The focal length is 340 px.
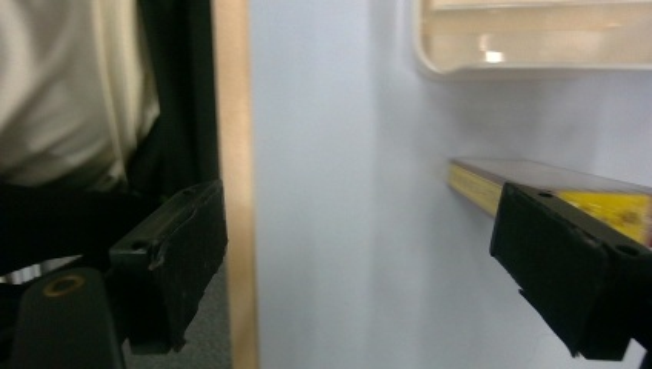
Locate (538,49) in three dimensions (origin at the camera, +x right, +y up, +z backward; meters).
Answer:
(0.152, 0.095, -0.236)

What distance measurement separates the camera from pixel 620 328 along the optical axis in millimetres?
65

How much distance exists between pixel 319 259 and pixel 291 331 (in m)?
0.07

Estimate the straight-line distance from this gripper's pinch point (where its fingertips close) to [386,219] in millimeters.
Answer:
164

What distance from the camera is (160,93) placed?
0.30 meters

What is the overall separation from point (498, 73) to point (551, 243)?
202 millimetres

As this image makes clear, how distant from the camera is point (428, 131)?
0.836 feet

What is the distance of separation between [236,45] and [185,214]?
0.761 ft

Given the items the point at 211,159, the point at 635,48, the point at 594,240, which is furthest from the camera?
the point at 211,159

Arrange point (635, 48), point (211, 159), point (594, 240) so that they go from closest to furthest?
point (594, 240) < point (635, 48) < point (211, 159)

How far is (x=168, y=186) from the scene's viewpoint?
0.35 m

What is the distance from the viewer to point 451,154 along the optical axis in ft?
0.84

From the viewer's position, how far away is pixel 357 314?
286 millimetres

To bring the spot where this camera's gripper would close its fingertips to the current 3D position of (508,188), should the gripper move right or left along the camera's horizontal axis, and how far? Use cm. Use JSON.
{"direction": "right", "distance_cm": 4.2}

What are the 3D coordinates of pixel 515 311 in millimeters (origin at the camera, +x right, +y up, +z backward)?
(156, -104, -271)

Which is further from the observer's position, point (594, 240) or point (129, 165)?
point (129, 165)

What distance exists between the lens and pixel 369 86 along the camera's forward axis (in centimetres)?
25.4

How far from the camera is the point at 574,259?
0.07m

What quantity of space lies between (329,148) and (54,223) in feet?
0.89

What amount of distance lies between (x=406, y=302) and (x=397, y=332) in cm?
3.0

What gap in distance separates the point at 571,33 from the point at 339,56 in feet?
0.53

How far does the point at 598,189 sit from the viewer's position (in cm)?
13.9

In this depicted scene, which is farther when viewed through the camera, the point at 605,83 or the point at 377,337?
the point at 377,337

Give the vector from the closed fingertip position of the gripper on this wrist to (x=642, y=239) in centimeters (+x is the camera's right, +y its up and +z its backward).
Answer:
(12.2, -1.6, -2.5)

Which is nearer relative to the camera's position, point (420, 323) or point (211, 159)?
point (420, 323)

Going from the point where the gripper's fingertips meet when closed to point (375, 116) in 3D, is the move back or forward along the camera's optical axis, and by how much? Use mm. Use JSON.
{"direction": "forward", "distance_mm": 145}

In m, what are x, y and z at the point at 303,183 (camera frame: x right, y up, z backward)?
(-0.018, 0.000, -0.271)
